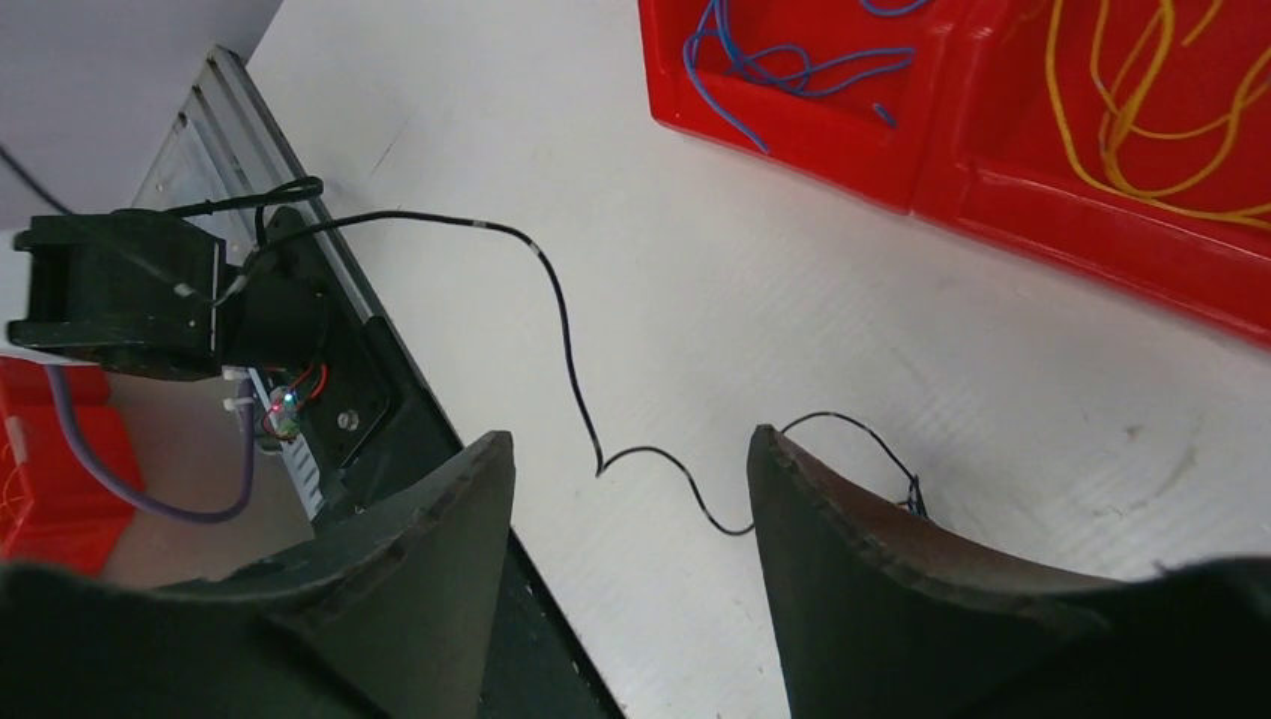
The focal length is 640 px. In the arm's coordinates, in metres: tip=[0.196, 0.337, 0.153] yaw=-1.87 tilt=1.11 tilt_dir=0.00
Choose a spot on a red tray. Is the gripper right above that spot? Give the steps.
Red tray: at (828, 135)
Going straight down, the gripper lands at: (800, 446)
Error right in the picture ≈ 0.029 m
Error up in the picture ≈ 0.109 m
Picture right, in the arm's axes = (cos(yaw), sin(yaw)) = (cos(-1.87), sin(-1.87)) = (-0.295, -0.956)
Picture up, in the arm's axes = (-sin(yaw), cos(yaw)) = (0.956, -0.295)
Move = error right × picture right + error up × picture up = 0.029 × (-0.295, -0.956) + 0.109 × (0.956, -0.295) = (0.096, -0.060) m
Goal = tip + move = (0.196, 0.337) + (0.096, -0.060) = (0.292, 0.277) m
Distance to move = √(0.096² + (-0.060)²) = 0.113 m
Lined up (within 0.02 m)? 0.113 ≥ 0.02, so no
